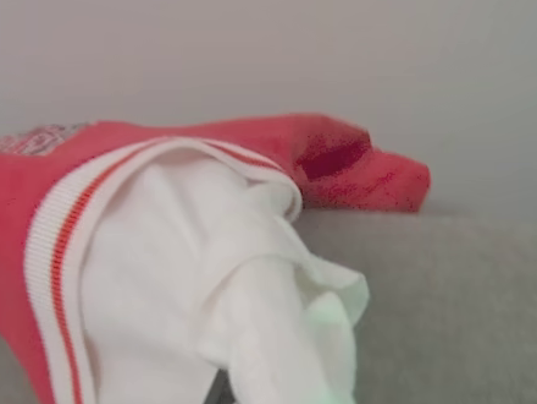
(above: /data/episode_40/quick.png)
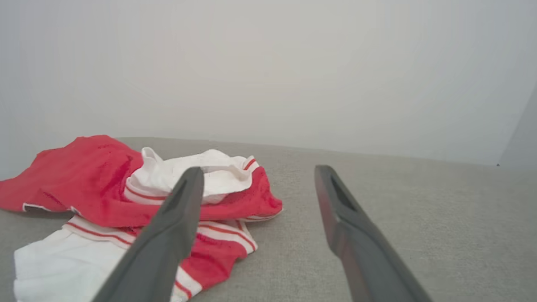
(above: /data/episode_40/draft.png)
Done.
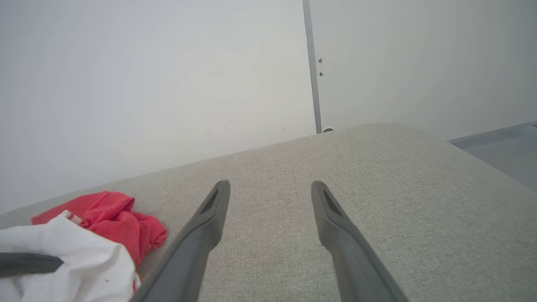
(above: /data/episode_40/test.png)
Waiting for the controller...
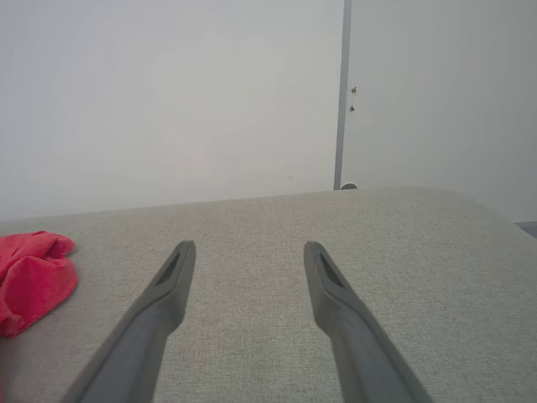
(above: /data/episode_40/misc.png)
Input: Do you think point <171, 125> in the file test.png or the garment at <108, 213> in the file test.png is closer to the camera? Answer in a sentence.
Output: The closer one is the garment at <108, 213> in the file test.png.
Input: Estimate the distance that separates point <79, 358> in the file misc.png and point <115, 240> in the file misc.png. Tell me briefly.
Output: Close to 6.3 inches.
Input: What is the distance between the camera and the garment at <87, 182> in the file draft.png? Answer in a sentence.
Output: It's roughly 11.0 inches from the lens.
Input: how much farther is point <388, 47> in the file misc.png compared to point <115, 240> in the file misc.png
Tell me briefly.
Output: 9.9 inches farther.
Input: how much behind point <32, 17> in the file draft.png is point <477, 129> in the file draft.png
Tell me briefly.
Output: Close to 6.5 inches.
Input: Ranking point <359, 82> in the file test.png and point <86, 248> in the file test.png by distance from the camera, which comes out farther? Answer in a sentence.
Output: Point <359, 82> in the file test.png lies farther out.
